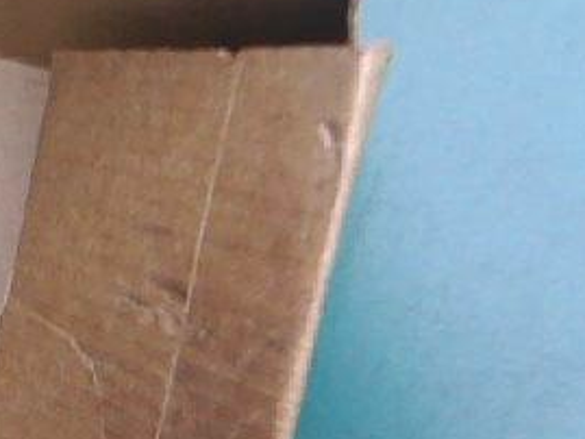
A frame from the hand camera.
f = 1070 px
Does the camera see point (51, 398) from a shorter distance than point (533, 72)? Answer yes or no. Yes
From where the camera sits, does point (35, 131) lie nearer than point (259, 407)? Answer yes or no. No
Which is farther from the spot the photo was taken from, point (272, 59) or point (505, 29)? Point (505, 29)
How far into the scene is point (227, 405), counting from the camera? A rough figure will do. 17 centimetres
